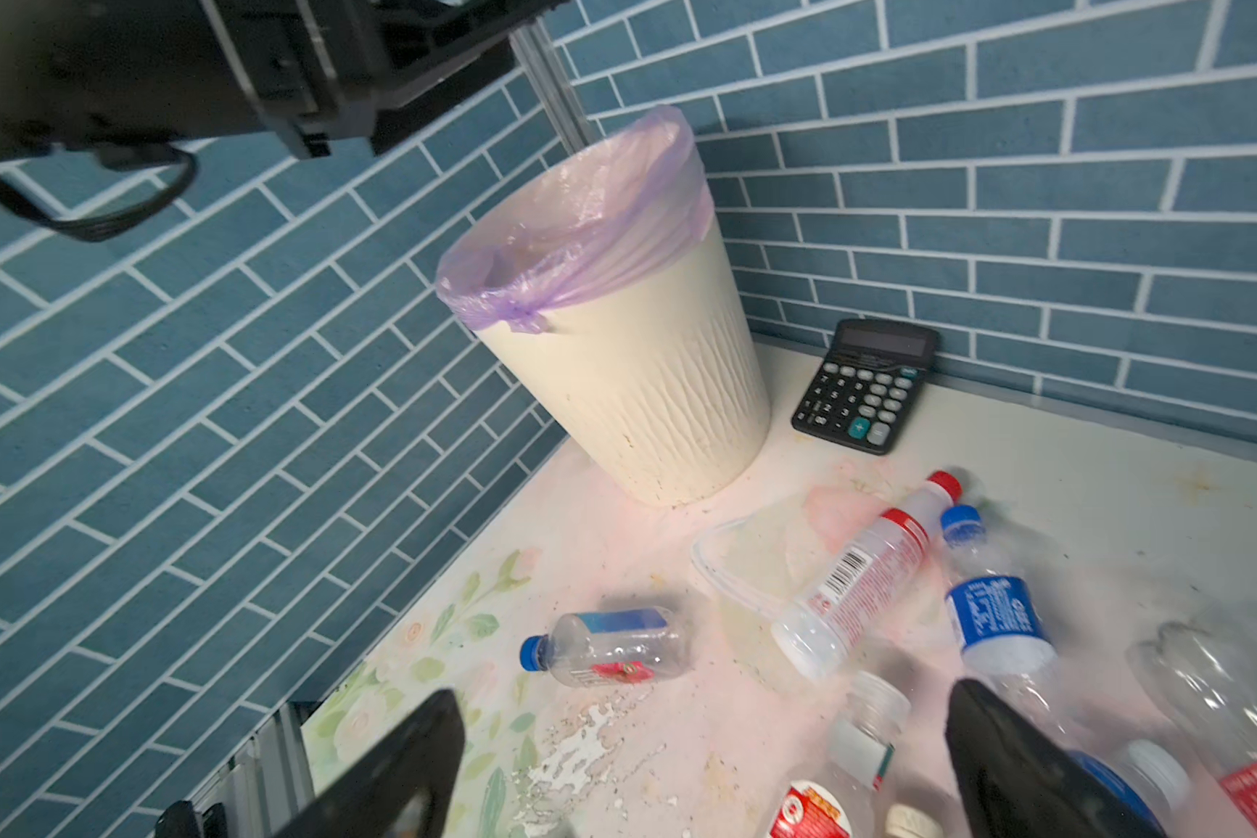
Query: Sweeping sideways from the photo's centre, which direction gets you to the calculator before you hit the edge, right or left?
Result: Right.
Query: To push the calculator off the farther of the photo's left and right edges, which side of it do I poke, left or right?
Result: Right.
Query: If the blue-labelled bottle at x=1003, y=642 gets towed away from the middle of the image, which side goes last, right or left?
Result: Left.
